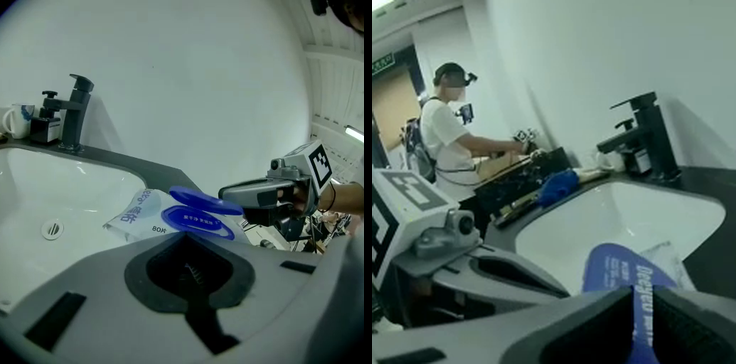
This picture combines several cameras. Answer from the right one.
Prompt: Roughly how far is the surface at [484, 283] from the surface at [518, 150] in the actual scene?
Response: approx 146 centimetres

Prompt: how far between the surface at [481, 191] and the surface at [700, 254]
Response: Around 113 centimetres, point to point.

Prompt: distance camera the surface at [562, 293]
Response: The camera is 17 centimetres from the surface at [562, 293].

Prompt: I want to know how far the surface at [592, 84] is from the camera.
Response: Around 66 centimetres.

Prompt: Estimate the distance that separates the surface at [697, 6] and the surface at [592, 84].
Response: Around 44 centimetres, point to point.

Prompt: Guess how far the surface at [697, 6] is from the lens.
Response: It's about 23 centimetres away.

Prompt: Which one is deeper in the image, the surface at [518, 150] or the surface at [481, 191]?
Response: The surface at [518, 150] is deeper.

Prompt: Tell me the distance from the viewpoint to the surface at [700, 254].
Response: The depth is 19 centimetres.

